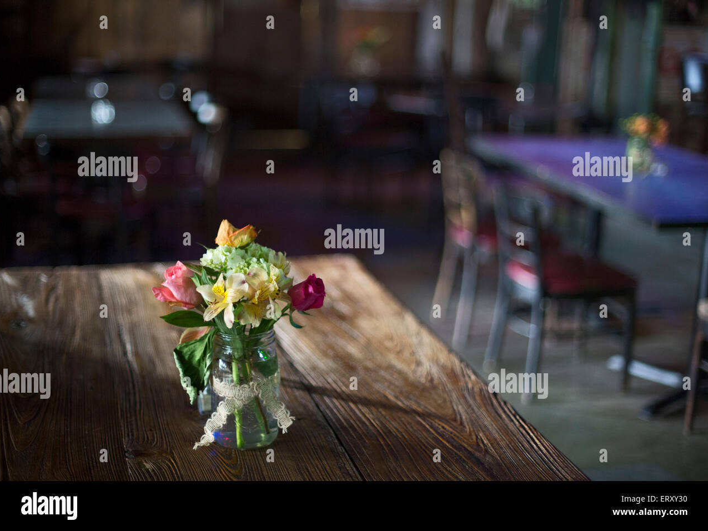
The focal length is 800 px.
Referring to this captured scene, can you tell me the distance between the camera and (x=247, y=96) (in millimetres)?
7446

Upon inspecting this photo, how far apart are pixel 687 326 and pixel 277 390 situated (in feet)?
10.0

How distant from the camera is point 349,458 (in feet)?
4.40

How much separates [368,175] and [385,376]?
14.8 feet

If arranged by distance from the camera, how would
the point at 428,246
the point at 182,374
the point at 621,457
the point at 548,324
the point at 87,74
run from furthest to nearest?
1. the point at 87,74
2. the point at 428,246
3. the point at 548,324
4. the point at 621,457
5. the point at 182,374

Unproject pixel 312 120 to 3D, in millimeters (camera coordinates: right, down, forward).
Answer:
(-375, -1324, 7340)

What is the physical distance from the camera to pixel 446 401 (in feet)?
5.13

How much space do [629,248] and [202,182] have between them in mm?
2828

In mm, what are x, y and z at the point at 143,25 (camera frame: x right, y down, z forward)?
(-1848, -2109, 7067)

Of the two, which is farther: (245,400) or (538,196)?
(538,196)

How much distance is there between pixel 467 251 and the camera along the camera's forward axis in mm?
3676

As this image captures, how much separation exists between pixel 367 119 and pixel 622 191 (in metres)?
4.24

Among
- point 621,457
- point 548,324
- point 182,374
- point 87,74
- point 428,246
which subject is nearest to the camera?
point 182,374

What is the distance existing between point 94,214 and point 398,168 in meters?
3.74

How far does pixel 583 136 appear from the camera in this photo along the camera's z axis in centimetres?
584

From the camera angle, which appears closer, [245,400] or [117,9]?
[245,400]

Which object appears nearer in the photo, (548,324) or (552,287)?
(552,287)

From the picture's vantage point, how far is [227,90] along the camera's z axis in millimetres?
7403

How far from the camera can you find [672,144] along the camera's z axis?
5472mm

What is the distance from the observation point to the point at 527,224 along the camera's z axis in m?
3.08

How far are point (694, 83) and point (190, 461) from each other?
3386 mm

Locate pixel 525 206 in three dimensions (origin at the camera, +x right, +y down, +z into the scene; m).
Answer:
(0.63, -0.22, 2.97)
